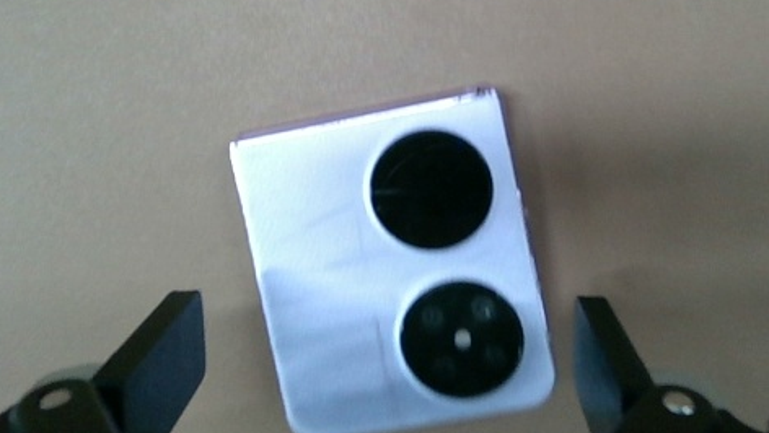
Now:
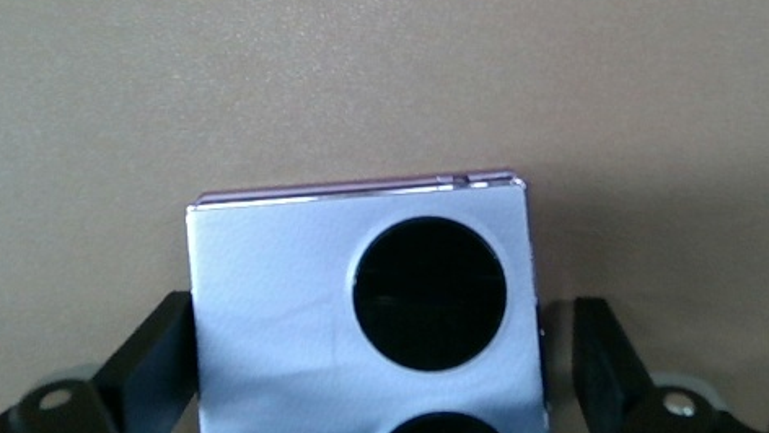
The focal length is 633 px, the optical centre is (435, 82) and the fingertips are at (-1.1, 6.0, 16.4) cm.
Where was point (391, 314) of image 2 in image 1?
[402, 209]
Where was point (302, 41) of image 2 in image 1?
out of view
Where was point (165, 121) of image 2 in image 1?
[208, 73]
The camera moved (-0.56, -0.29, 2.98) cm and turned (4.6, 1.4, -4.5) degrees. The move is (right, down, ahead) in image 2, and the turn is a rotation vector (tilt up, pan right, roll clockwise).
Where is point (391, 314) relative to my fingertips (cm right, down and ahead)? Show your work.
Same point in image 1: (402, 209)
Lens distortion: small
Corrected for the turn = (402, 209) rotated by (-4.6, -1.4, 4.5) degrees = (374, 259)
Disparity in y = 259 − 314 = -55 px
Pixels from centre = 259 − 82 = 177 px
Depth = (focal length × move down − pixels from centre × move ahead) ÷ disparity = (633 × (-0.29) − 177 × 2.98) ÷ (-55) = (-183.57 − 527.46) ÷ (-55) = -711.03 ÷ (-55) = 12.9 cm
Right of the camera = (x − centre x) × depth ÷ focal length = (391 − 435) × 12.9 ÷ 633 = -0.9 cm
Down from the camera = (y − centre y) × depth ÷ focal length = (314 − 82) × 12.9 ÷ 633 = 4.7 cm
Offset = (right, down, depth) − fingertips = (-0.9, 4.7, 12.9) − (-1.1, 6.0, 16.4) = (0.2, -1.3, -3.5) cm
Between the fingers? maybe
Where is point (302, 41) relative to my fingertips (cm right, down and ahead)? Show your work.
Same point in image 1: out of view, so can't triangulate
Depth by eye ≈ 15.5 cm
Right of the camera = (x − centre x) × depth ÷ focal length = (302 − 435) × 15.5 ÷ 633 = -3.3 cm
Down from the camera = (y − centre y) × depth ÷ focal length = (41 − 82) × 15.5 ÷ 633 = -1.0 cm
Offset = (right, down, depth) − fingertips = (-3.3, -1.0, 15.5) − (-1.1, 6.0, 16.4) = (-2.2, -7.0, -0.9) cm
Between the fingers? no
